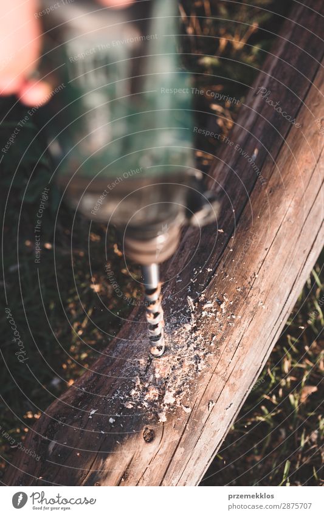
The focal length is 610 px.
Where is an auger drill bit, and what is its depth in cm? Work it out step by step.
Location: (154, 309)
Opposite edges: (151, 265), (158, 355)
Size in the image = √((158 - 151)² + (355 - 265)²) = 90 px
Physical size ≈ 9.0 cm
Distance = focal length · physical size / size in the image = 610 · 9.0 / 90 = 61.0 cm
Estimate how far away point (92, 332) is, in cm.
80.4
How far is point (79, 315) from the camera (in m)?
0.818
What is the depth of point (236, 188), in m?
0.671
